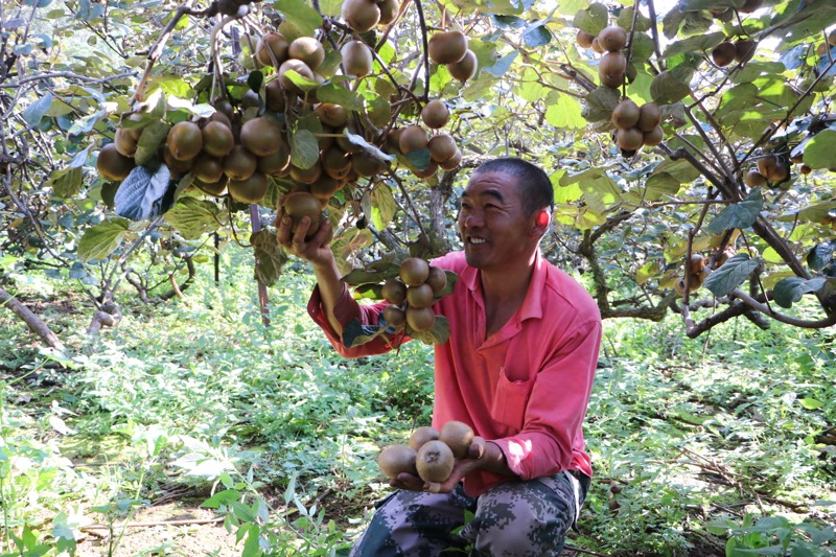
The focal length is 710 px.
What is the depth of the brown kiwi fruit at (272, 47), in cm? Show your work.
Endpoints: (272, 32), (272, 66)
Actual span ≈ 5.0 cm
Apparent span = 66 - 32 = 34 px
Distance from the camera = focal length × actual span / apparent span = 710 × 5.0 / 34 = 104.4 cm
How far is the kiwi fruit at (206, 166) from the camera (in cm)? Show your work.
Endpoints: (192, 169), (222, 169)
Actual span ≈ 4.1 cm
Apparent span = 222 - 192 = 30 px
Distance from the camera = focal length × actual span / apparent span = 710 × 4.1 / 30 = 97.0 cm
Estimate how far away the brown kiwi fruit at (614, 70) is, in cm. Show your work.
Endpoints: (612, 51), (612, 89)
Actual span ≈ 7.1 cm
Apparent span = 89 - 51 = 38 px
Distance from the camera = focal length × actual span / apparent span = 710 × 7.1 / 38 = 132.7 cm
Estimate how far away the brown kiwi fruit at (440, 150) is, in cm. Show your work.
Endpoints: (427, 146), (457, 146)
Actual span ≈ 5.2 cm
Apparent span = 457 - 427 = 30 px
Distance from the camera = focal length × actual span / apparent span = 710 × 5.2 / 30 = 123.1 cm
